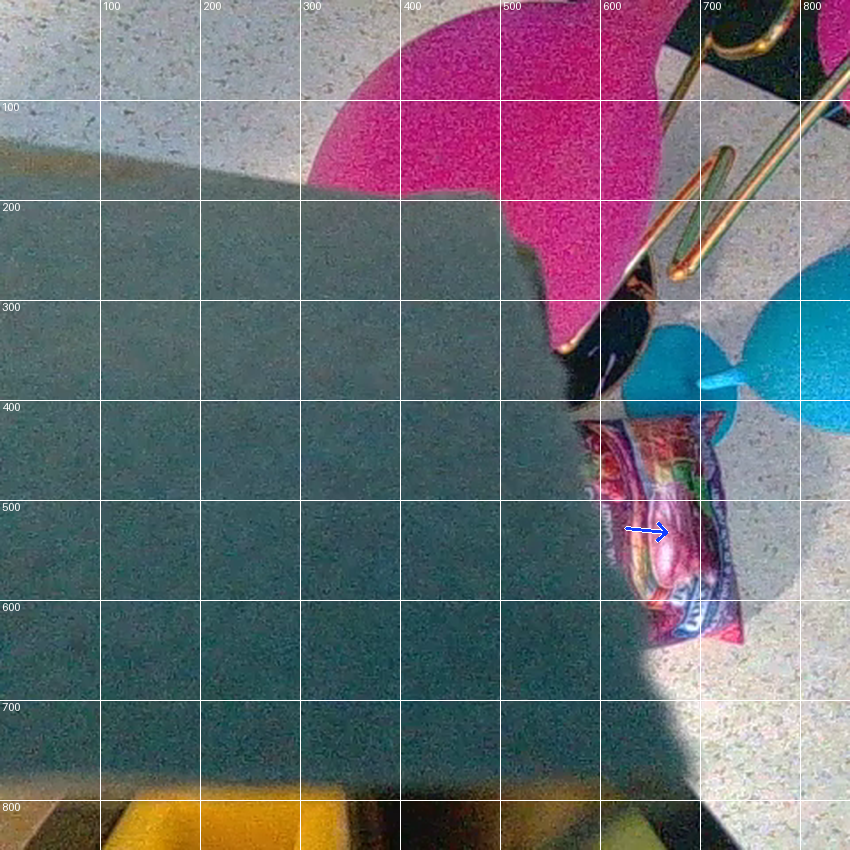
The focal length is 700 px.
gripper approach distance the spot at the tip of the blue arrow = 217 millimeters.
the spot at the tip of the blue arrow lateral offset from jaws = Right 145 millimeters.
